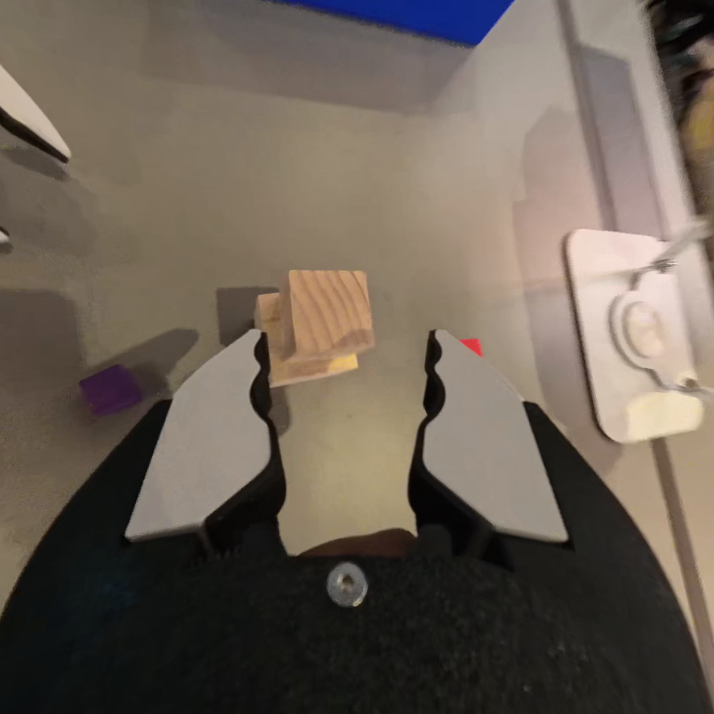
which of pixel 710,50 and pixel 48,382 does the camera see from farther away
Answer:
pixel 710,50
Not the pixel distance, the real one: how far is pixel 663,506 from pixel 53,464?
Answer:
approx. 51.8 cm
Please determine whether pixel 518,118 is closer to the camera than pixel 25,279. Return a boolean.
Answer:
false
Which is closer to the camera if you compare pixel 663,506 and pixel 53,464?
Answer:
pixel 53,464
In this picture, how far from the camera is pixel 351,317?
Answer:
approx. 15.9 cm
